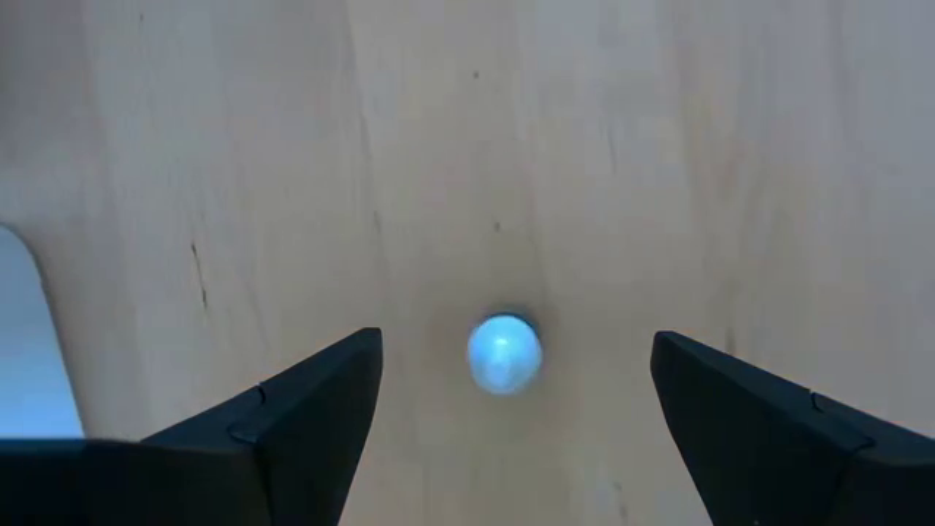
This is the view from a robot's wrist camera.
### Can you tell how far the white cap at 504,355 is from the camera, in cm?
Depth: 10.6 cm.

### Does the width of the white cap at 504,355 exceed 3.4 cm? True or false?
False.

